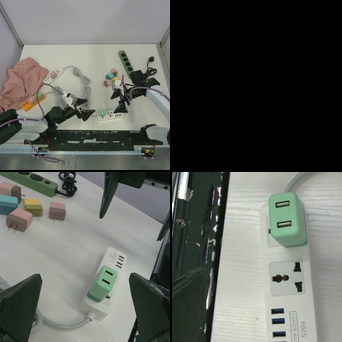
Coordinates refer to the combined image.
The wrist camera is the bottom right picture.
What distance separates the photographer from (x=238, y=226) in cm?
30.9

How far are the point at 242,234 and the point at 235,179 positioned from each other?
0.070 meters

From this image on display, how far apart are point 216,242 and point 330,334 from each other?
0.166 m

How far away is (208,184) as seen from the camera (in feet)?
1.069

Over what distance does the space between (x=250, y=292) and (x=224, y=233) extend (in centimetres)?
7.7

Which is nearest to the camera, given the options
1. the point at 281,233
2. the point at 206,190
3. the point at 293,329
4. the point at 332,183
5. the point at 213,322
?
the point at 281,233

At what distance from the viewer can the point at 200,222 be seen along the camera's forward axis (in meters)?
0.323

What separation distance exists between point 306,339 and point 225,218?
167 millimetres

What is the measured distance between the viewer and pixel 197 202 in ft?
1.072

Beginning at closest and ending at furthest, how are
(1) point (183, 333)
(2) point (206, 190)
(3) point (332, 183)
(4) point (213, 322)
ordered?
(1) point (183, 333) < (3) point (332, 183) < (4) point (213, 322) < (2) point (206, 190)

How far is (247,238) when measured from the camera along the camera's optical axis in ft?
0.999

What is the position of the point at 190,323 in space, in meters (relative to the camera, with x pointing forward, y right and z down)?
(0.125, -0.031, 0.031)

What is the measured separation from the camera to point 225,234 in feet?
1.027

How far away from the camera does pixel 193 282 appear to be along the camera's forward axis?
0.422ft

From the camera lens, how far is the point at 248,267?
0.300 meters

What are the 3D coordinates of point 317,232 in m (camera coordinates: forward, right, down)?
(0.281, 0.068, -0.028)

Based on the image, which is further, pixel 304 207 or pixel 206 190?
pixel 206 190

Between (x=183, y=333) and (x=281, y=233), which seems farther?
(x=281, y=233)

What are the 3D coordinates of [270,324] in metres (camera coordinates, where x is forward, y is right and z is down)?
(0.255, 0.014, 0.066)

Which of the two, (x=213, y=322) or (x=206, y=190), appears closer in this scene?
(x=213, y=322)

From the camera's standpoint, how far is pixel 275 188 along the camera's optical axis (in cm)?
30.1

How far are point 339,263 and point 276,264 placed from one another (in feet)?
0.229

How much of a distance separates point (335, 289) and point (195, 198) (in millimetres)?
203
